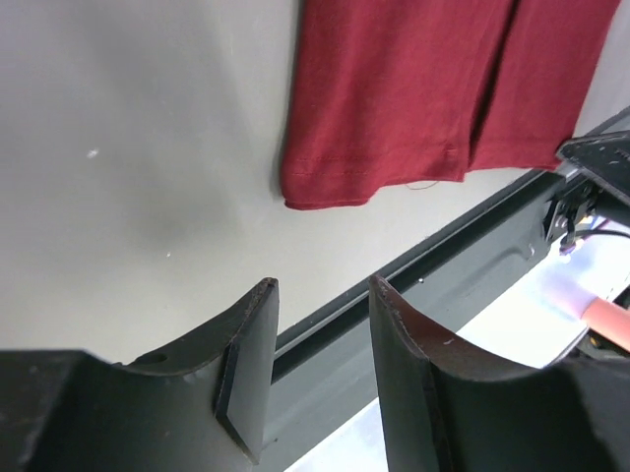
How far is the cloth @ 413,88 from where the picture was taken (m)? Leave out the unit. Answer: 0.190
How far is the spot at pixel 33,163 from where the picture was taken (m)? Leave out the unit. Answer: 0.119
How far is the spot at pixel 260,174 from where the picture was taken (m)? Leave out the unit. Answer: 0.170
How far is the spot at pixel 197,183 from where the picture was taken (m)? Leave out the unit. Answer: 0.154
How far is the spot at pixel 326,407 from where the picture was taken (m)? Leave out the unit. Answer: 0.310
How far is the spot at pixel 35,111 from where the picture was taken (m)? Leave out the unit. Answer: 0.113
